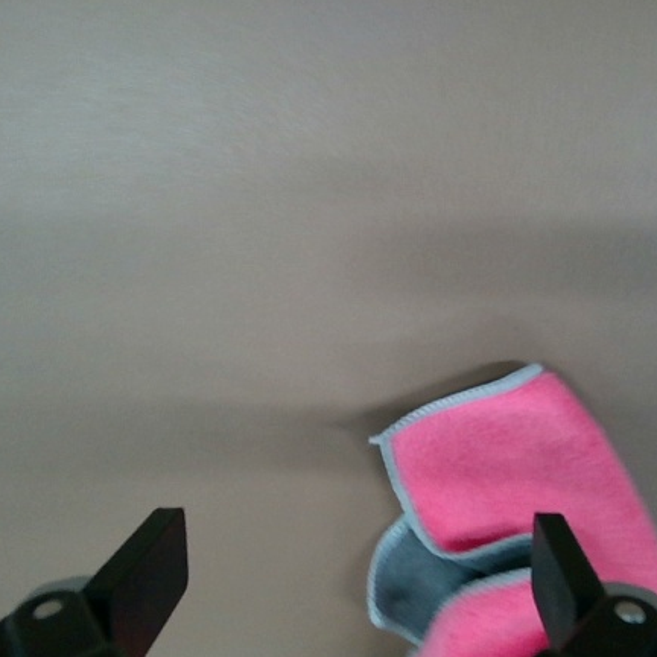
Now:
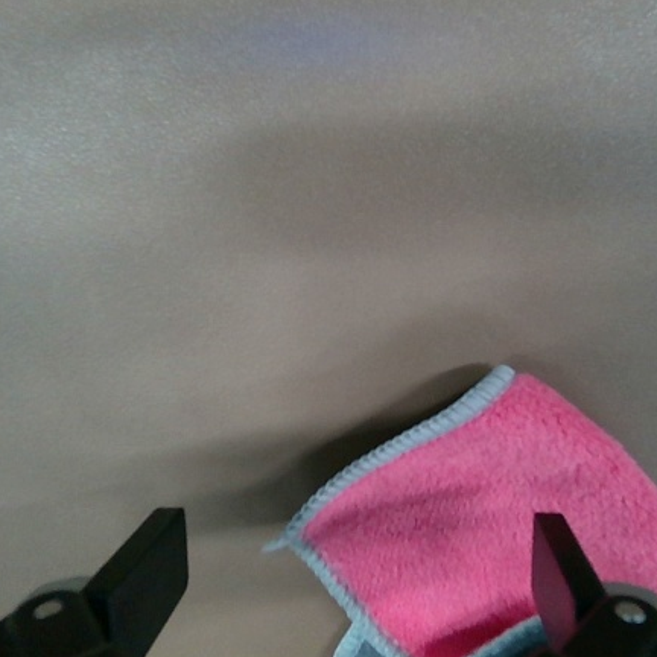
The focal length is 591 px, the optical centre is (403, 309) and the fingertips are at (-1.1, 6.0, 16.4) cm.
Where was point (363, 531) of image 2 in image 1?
[425, 452]
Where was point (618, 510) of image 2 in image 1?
[592, 472]
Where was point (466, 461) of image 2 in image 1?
[501, 419]
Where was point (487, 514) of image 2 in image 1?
[506, 460]
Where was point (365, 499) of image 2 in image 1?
[433, 429]
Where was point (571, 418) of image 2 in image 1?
[573, 404]
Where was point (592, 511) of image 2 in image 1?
[575, 470]
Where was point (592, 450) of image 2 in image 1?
[583, 428]
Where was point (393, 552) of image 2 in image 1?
[441, 472]
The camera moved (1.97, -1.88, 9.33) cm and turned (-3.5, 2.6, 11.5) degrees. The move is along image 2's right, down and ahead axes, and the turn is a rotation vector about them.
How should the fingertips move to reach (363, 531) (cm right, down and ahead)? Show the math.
In image 1: (425, 452)
Lens distortion: small
Corrected for the turn = (425, 452) rotated by (3.5, -2.6, -11.5) degrees = (422, 410)
Parallax in y = 410 - 531 = -121 px
Pixels from centre = 410 - 309 = 101 px
Depth = (focal length * move down - pixels from centre * move ahead) / parallax = (591 * (-1.88) - 101 * 9.33) / (-121) = (-1111.08 - 942.33) / (-121) = -2053.41 / (-121) = 17.0 cm
Right of the camera = (x - centre x) * depth / focal length = (363 - 403) * 17.0 / 591 = -1.2 cm
Down from the camera = (y - centre y) * depth / focal length = (531 - 309) * 17.0 / 591 = 6.4 cm
From the fingertips = (right, down, depth) - fingertips = (-1.2, 6.4, 17.0) - (-1.1, 6.0, 16.4) = (-0.1, 0.4, 0.6) cm
Between the fingers? yes
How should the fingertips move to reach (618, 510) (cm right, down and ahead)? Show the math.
In image 1: (592, 472)
Lens distortion: small
Corrected for the turn = (592, 472) rotated by (3.5, -2.6, -11.5) degrees = (585, 395)
Parallax in y = 395 - 510 = -115 px
Pixels from centre = 395 - 309 = 86 px
Depth = (focal length * move down - pixels from centre * move ahead) / parallax = (591 * (-1.88) - 86 * 9.33) / (-115) = (-1111.08 - 802.38) / (-115) = -1913.46 / (-115) = 16.6 cm
Right of the camera = (x - centre x) * depth / focal length = (618 - 403) * 16.6 / 591 = 6.0 cm
Down from the camera = (y - centre y) * depth / focal length = (510 - 309) * 16.6 / 591 = 5.6 cm
From the fingertips = (right, down, depth) - fingertips = (6.0, 5.6, 16.6) - (-1.1, 6.0, 16.4) = (7.1, -0.4, 0.2) cm
Between the fingers? no
